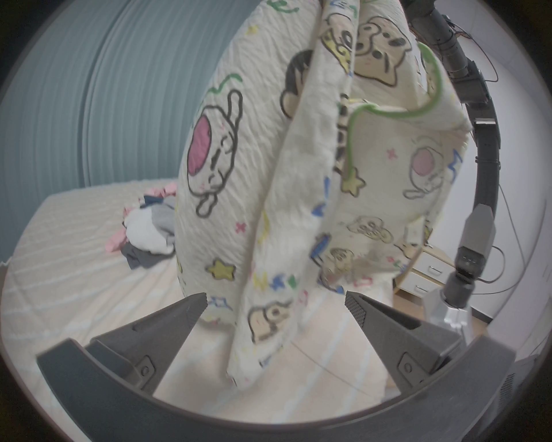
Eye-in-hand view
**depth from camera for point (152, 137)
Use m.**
0.90

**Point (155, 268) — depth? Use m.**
0.29

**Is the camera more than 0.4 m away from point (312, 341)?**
Nope

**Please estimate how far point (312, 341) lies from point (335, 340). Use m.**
0.05

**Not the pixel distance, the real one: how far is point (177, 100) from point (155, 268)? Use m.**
1.39

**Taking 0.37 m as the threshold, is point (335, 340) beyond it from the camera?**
Nope

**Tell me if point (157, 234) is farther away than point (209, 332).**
Yep

